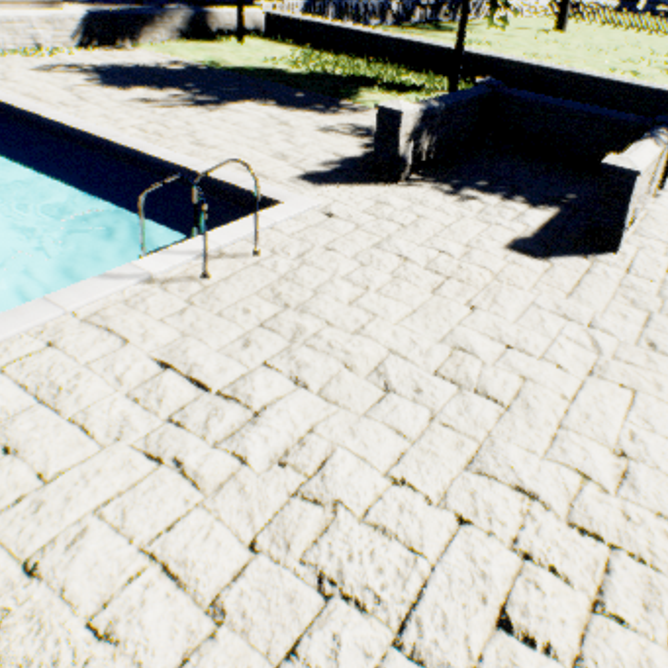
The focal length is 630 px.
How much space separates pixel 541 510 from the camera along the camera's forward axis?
155 inches

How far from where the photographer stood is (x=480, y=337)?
17.9 feet

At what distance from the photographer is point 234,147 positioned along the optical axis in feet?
30.7

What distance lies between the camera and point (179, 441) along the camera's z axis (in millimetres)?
4304

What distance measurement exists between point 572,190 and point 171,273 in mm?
6006

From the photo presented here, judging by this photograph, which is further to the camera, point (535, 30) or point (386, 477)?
point (535, 30)

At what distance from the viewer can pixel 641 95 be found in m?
13.4

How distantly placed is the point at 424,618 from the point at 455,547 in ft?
1.51

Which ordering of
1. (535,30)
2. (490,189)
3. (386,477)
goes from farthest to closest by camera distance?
(535,30) > (490,189) > (386,477)

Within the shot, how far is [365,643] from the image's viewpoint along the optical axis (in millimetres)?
3263

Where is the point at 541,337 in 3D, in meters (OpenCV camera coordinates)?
(1.87, 0.01, 5.50)

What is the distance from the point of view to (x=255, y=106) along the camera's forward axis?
37.8 ft

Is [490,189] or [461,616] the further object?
[490,189]

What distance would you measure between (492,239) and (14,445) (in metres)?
5.12

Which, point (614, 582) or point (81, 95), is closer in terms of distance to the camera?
point (614, 582)

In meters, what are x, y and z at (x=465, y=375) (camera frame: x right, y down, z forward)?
(1.06, 0.29, 5.00)

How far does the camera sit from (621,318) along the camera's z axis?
5.86 m

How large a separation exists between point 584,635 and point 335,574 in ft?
4.21

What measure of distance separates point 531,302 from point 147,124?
7.05 metres

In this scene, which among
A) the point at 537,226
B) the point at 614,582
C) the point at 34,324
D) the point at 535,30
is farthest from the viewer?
the point at 535,30

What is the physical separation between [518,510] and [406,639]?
1072mm

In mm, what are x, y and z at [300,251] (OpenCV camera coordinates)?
(-322, -907, 6624)

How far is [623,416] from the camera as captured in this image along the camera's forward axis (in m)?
4.67
